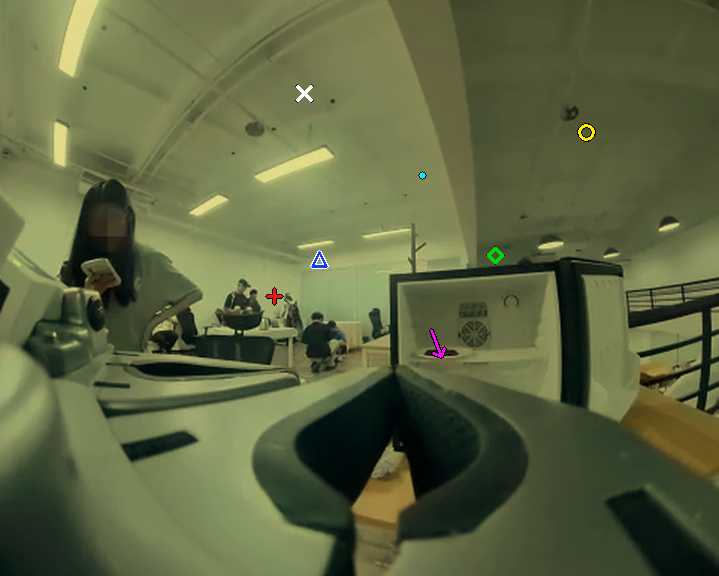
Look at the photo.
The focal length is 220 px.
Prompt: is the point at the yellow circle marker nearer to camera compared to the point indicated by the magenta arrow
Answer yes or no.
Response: no

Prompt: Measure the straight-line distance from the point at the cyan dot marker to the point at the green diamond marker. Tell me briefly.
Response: Approximately 9.3 feet.

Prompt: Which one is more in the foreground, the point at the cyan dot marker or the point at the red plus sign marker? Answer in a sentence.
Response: The nearer one is the point at the cyan dot marker.

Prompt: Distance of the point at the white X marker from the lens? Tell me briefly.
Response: Maybe 6.8 feet.

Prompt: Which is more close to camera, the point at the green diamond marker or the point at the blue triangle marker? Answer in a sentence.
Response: The point at the green diamond marker is closer.

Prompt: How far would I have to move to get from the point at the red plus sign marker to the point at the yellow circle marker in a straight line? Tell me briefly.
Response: ~23.7 feet

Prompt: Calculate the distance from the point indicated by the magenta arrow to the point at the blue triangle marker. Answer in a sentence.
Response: I get 20.0 feet.

